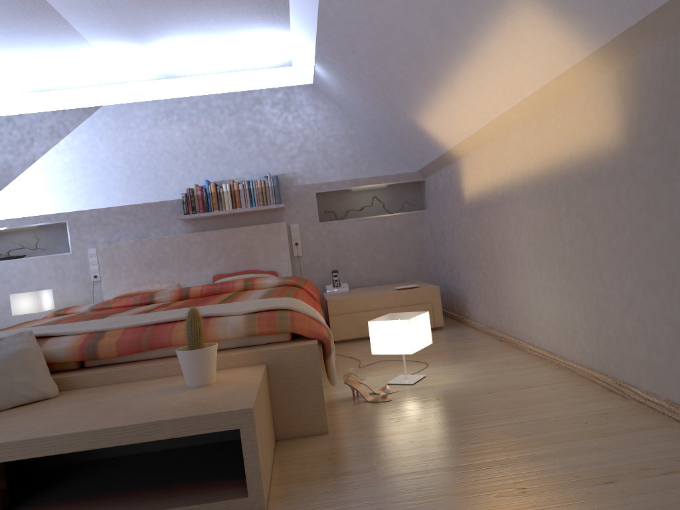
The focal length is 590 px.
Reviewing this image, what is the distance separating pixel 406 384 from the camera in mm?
2914

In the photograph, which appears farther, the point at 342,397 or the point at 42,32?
the point at 42,32

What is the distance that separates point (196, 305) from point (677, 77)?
95.9 inches

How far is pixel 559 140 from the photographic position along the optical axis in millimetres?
2636

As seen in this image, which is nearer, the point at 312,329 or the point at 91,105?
the point at 312,329

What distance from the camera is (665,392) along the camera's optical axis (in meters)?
2.07

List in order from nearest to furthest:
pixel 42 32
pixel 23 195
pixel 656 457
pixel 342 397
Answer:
pixel 656 457 < pixel 342 397 < pixel 42 32 < pixel 23 195

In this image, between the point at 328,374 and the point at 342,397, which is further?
the point at 342,397

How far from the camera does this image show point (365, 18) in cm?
330

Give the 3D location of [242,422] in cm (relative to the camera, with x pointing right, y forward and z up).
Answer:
(-27, 165, -47)

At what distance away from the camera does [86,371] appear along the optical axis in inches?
90.7

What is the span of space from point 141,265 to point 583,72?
3985 millimetres

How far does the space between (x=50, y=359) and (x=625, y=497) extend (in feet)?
6.71

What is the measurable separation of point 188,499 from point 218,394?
0.32m

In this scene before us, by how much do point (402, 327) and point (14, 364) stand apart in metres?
1.65

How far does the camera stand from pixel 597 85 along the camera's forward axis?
2.27m

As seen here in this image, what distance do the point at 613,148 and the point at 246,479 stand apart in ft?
5.74

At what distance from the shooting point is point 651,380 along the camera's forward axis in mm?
2147

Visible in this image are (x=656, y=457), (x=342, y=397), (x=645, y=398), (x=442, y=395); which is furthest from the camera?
(x=342, y=397)

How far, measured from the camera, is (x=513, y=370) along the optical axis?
2.95 meters

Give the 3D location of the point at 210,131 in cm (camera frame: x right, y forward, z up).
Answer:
(-115, 526, 110)

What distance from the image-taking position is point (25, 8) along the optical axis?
3569 mm

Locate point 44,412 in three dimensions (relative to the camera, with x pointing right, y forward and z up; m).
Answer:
(-0.96, 1.91, -0.51)
